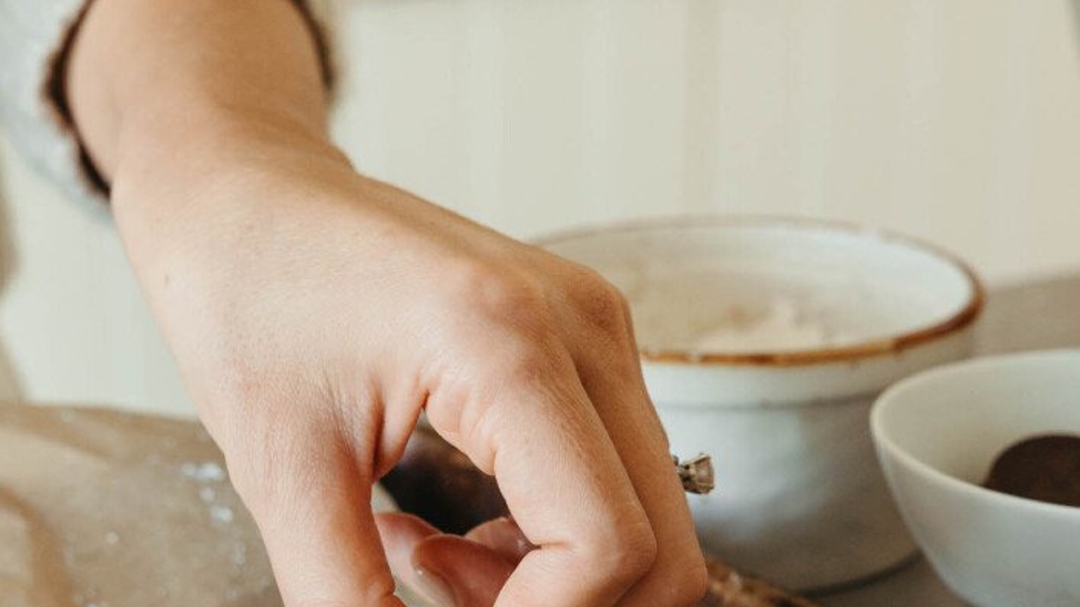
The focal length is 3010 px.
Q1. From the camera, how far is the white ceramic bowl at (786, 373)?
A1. Approx. 28.3 inches.

